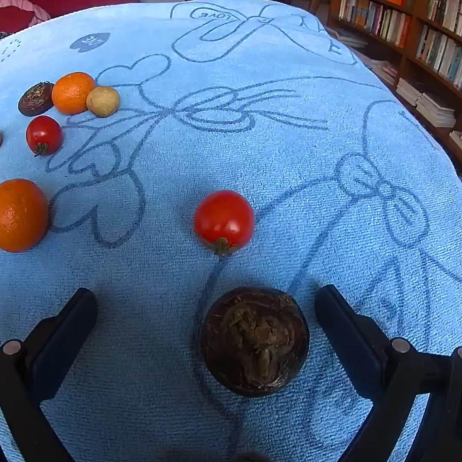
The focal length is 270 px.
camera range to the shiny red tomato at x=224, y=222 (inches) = 4.3
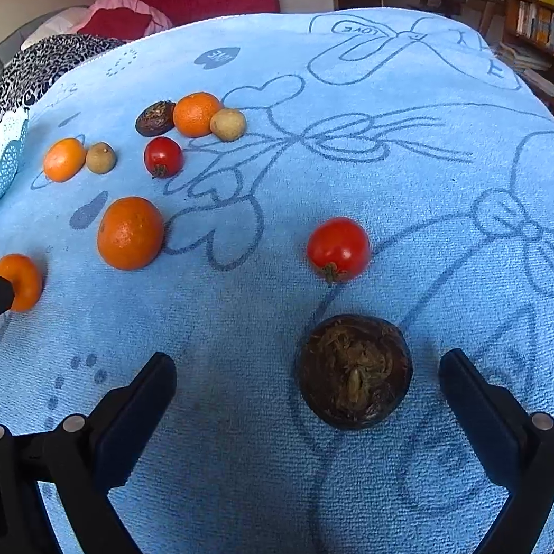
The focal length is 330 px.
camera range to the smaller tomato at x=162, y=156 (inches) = 7.5
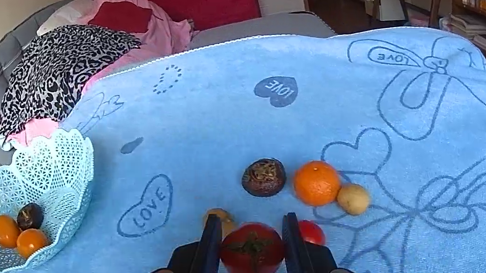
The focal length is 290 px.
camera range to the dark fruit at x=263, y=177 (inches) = 10.0
